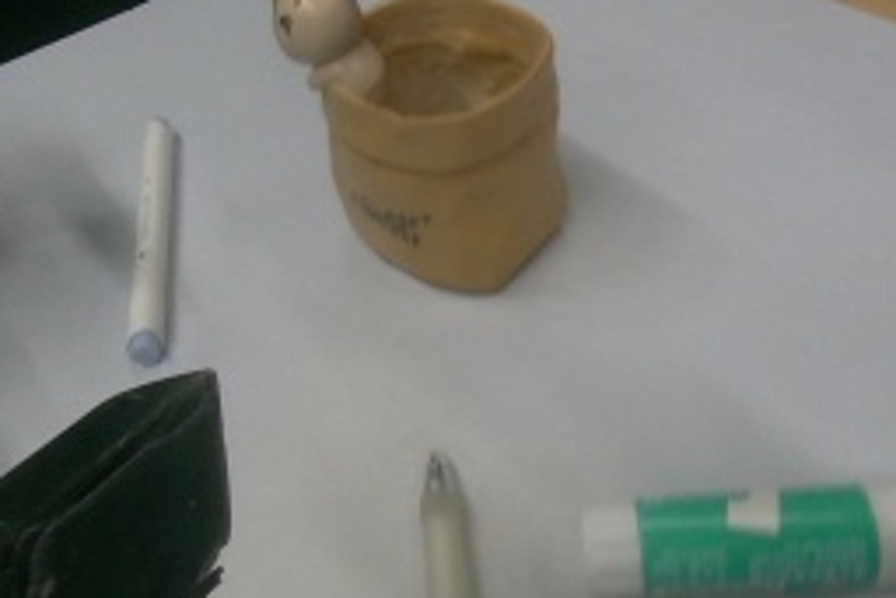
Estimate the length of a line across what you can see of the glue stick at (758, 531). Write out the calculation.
Physical size ~ 2.6 cm
Endpoints: (757, 493), (762, 597)
Size in pixels = sqrt((762 - 757)**2 + (597 - 493)**2) = 104 px
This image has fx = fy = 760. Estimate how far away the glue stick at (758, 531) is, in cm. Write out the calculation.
Depth = focal length * physical size / size in pixels = 760 * 2.6 / 104 = 19.0 cm
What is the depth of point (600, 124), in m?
0.329
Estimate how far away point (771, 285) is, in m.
0.263
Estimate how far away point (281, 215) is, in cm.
31.9
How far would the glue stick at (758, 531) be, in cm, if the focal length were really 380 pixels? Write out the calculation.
Depth = focal length * physical size / size in pixels = 380 * 2.6 / 104 = 9.5 cm
